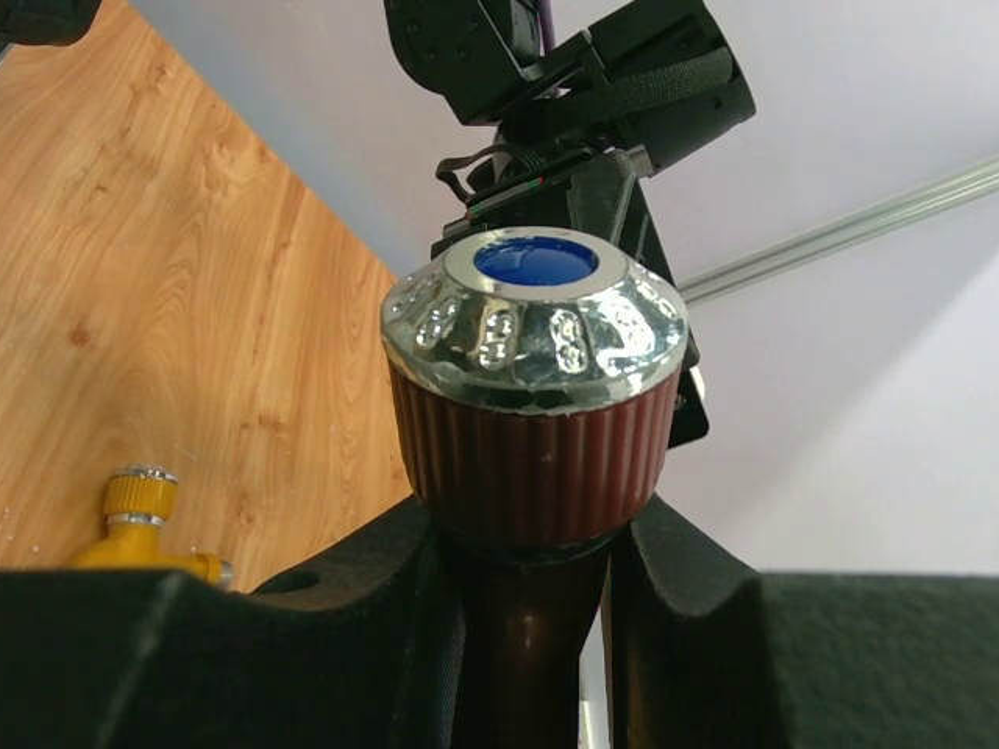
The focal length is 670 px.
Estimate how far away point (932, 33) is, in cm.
75.9
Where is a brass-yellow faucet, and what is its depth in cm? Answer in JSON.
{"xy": [142, 484], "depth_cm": 41.1}
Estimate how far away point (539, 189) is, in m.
0.23
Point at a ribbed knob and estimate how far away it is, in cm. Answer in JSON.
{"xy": [534, 326], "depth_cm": 7.2}
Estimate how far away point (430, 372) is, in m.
0.07
